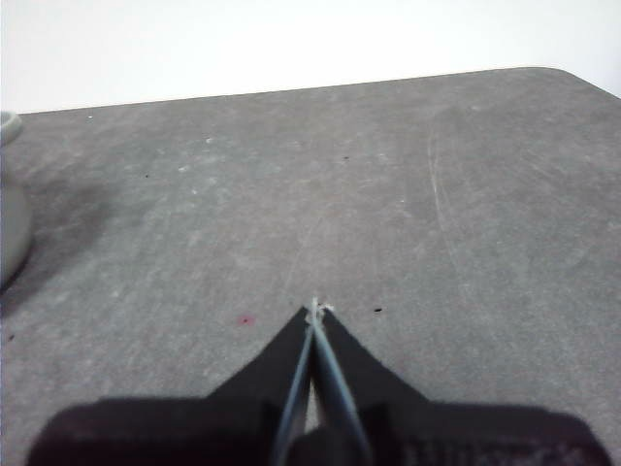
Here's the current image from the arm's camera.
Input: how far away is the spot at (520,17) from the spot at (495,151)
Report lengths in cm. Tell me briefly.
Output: About 32.8 cm.
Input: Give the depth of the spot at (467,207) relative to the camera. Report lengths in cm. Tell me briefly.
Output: I'd estimate 38.5 cm.
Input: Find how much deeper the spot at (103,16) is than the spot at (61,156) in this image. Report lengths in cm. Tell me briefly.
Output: Something like 9.1 cm.
